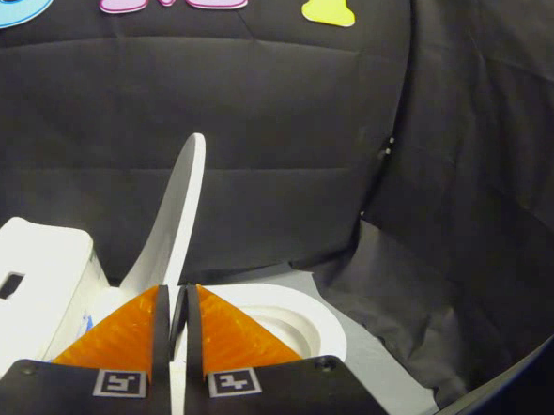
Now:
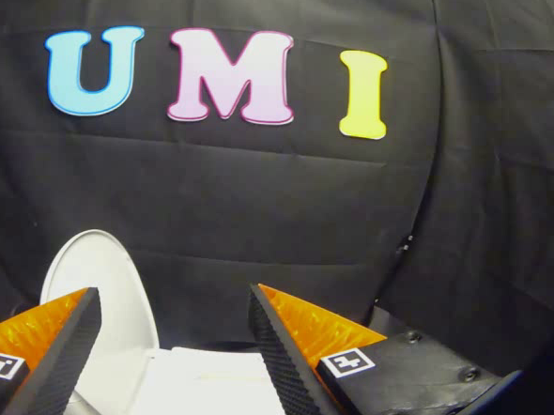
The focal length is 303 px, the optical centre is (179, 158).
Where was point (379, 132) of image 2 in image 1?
[348, 20]
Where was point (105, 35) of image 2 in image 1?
out of view
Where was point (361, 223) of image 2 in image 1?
[337, 121]
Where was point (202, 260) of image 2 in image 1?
[160, 172]
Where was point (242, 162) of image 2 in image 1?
[191, 53]
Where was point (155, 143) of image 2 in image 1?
[90, 41]
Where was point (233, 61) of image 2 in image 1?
out of view
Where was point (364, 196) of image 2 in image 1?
[337, 90]
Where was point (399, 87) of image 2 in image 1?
out of view
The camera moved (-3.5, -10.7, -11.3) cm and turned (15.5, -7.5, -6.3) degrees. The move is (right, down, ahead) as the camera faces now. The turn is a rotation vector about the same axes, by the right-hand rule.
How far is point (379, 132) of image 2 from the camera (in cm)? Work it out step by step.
Same point in image 1: (348, 20)
Lens distortion: too large to triangulate
Depth by eye ≈ 79.9 cm
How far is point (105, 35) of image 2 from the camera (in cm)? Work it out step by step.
Same point in image 1: out of view, so can't triangulate
Depth by eye ≈ 90.0 cm
